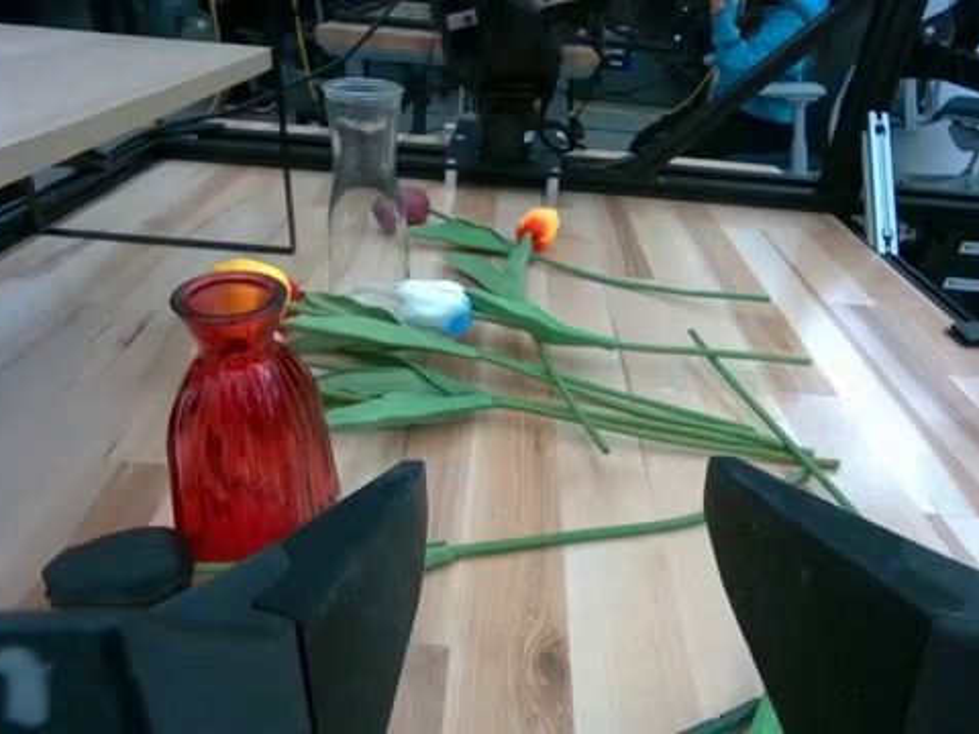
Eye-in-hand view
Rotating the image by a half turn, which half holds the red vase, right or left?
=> right
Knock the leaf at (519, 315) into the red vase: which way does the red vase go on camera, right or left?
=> left
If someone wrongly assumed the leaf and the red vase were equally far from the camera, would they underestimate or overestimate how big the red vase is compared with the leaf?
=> overestimate
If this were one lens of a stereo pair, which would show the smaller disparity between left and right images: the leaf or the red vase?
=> the leaf
